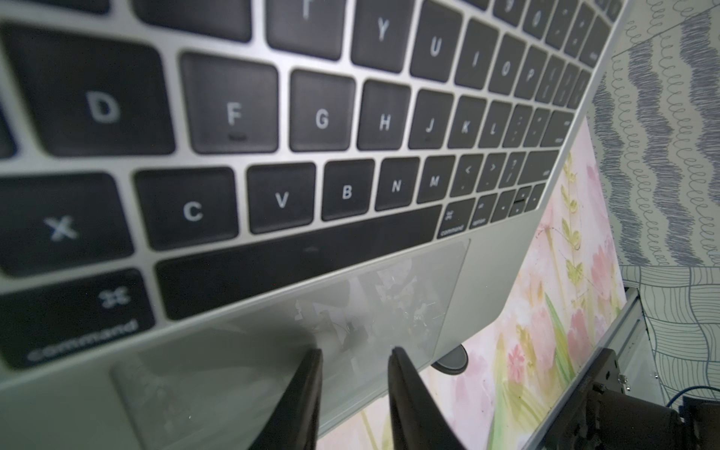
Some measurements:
How much should the claw move across and up or down to aim at the black stand @ [451, 364], in centimetres? Roughly is fine. -> 6 right, 7 down
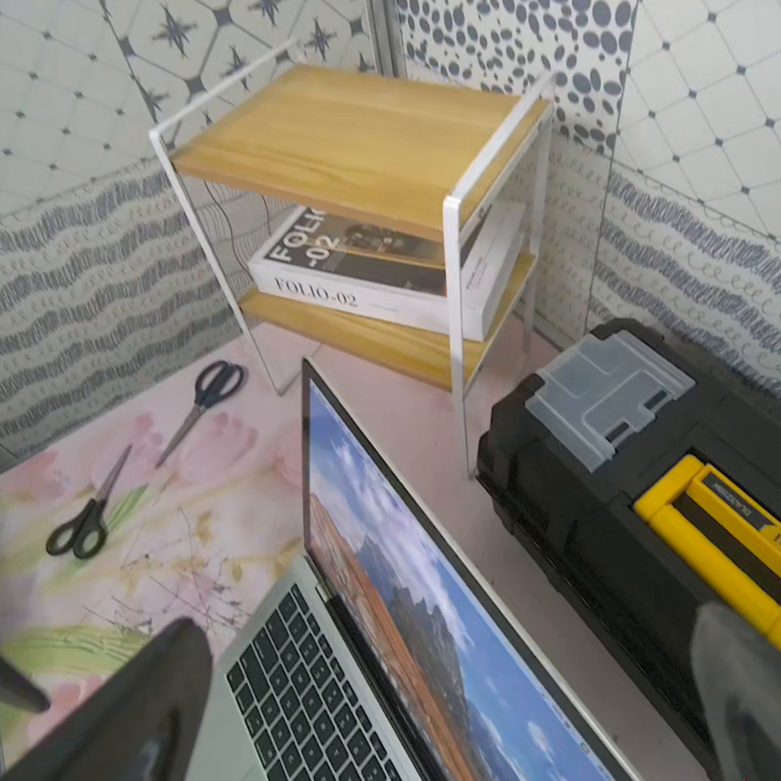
How much should the claw move across and up or down to aim at the laptop lid @ [524, 764], in centimetres? Roughly is fine. -> 4 right, 18 down
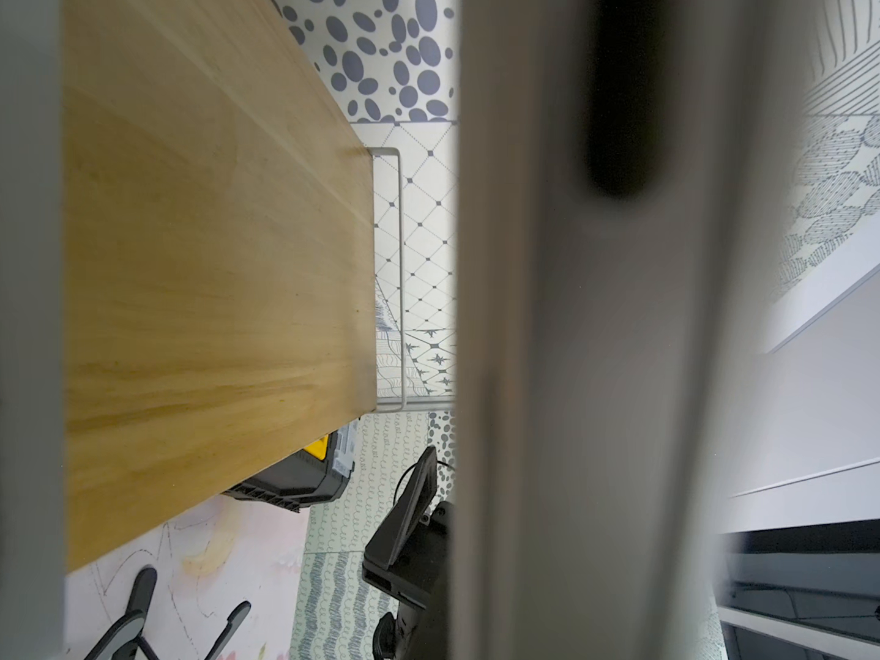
How much should the claw move across and up or down to aim at the black stand @ [114, 640], in centimetres? Roughly is fine. -> 31 left, 26 down
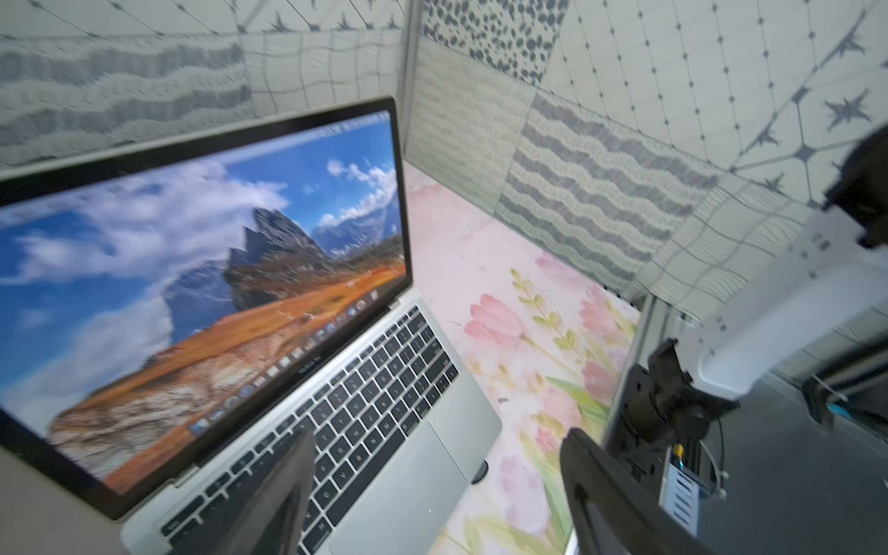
How much should the claw move across and up or down to aim at the laptop lid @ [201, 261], in centimetres? Roughly is fine. -> 15 left, 0 up
